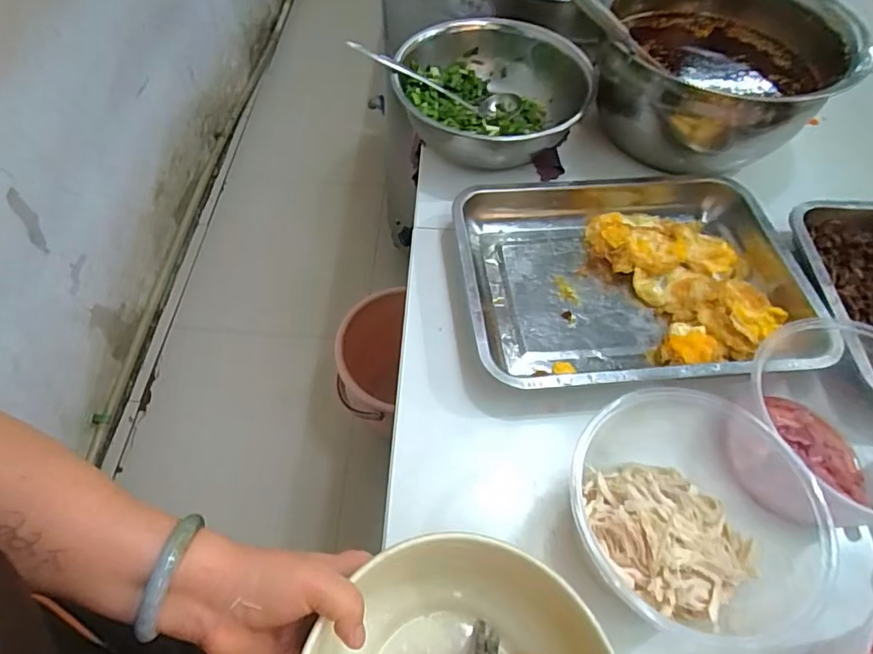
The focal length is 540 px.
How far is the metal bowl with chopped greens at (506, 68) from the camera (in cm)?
71.8
